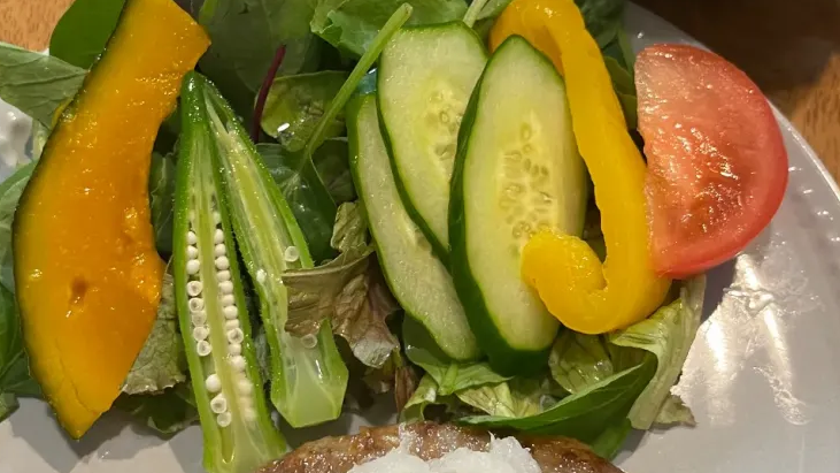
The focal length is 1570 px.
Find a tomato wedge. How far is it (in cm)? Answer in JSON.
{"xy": [706, 155], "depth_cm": 38.1}
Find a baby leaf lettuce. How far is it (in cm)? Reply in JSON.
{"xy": [29, 79], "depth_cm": 38.2}
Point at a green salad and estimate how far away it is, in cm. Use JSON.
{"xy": [299, 210], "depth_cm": 39.1}
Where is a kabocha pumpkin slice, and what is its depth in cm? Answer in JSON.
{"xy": [101, 214], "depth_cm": 37.1}
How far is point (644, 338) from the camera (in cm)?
36.1
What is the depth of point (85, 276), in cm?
36.5
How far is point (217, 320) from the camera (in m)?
0.372
